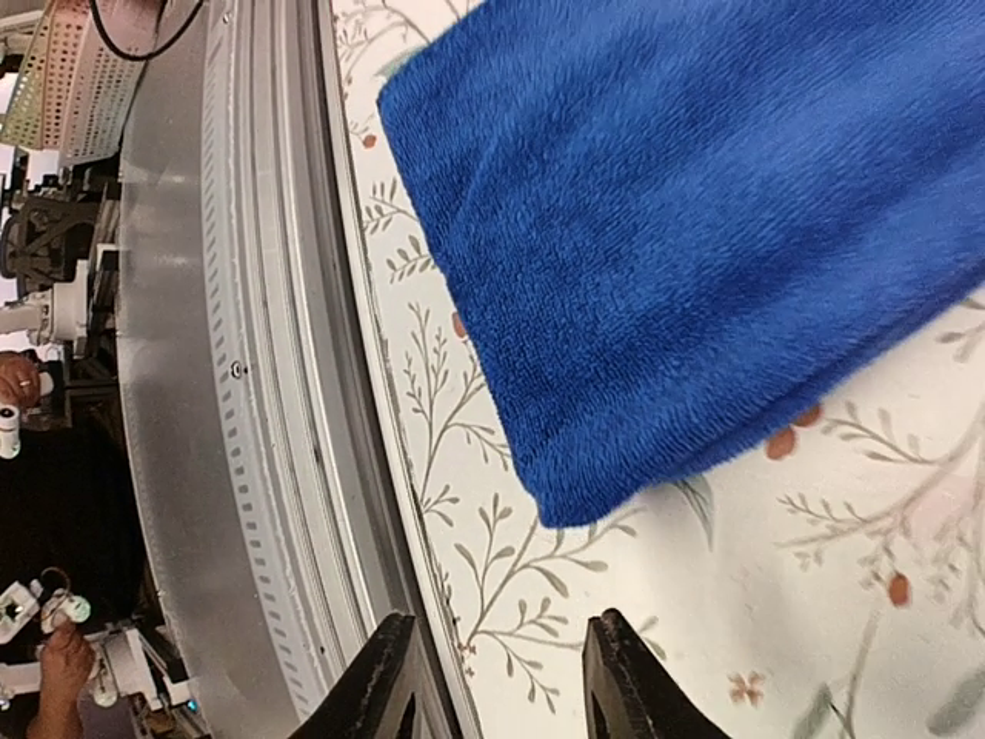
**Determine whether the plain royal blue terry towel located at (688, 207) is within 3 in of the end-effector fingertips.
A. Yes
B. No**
B

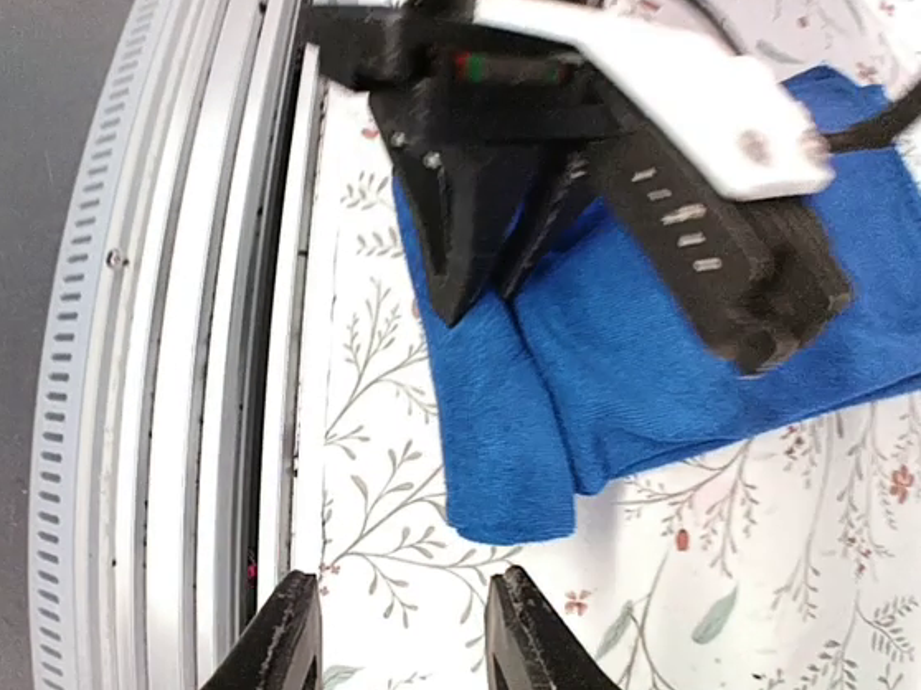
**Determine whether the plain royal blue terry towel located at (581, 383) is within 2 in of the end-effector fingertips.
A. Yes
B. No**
B

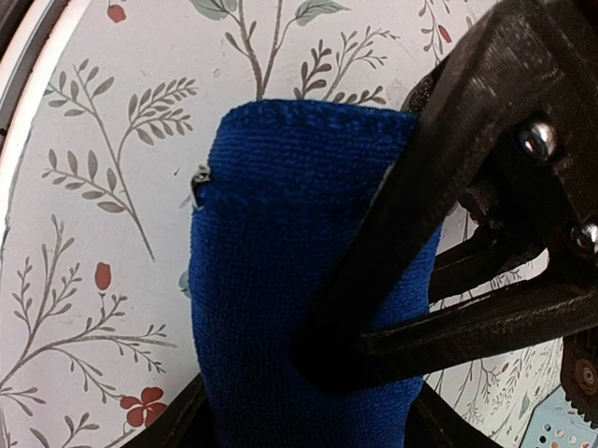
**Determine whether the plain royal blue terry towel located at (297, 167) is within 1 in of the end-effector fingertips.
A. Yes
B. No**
B

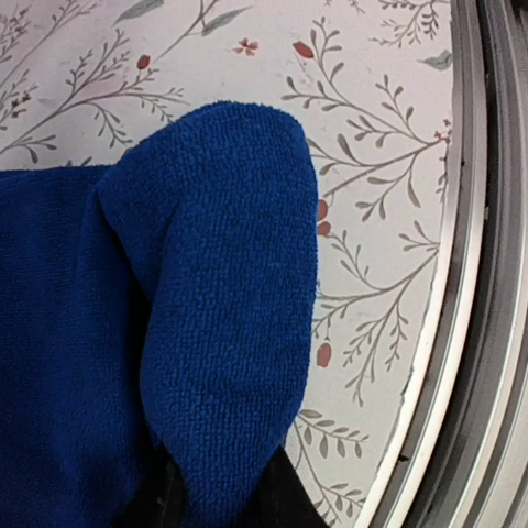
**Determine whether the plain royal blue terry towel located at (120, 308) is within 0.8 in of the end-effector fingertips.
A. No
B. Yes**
A

